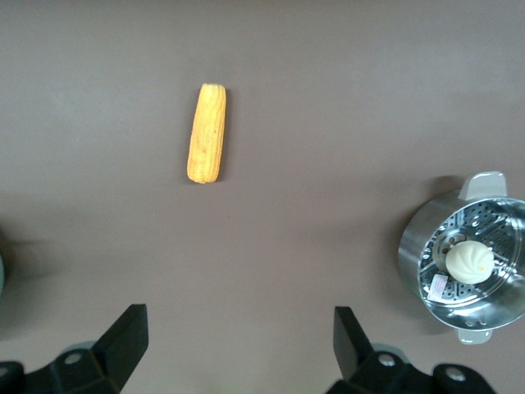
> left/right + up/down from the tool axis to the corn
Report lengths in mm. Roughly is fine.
Shift 69 millimeters to the left and 152 millimeters up.
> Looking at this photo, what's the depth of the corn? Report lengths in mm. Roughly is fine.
Roughly 485 millimeters.
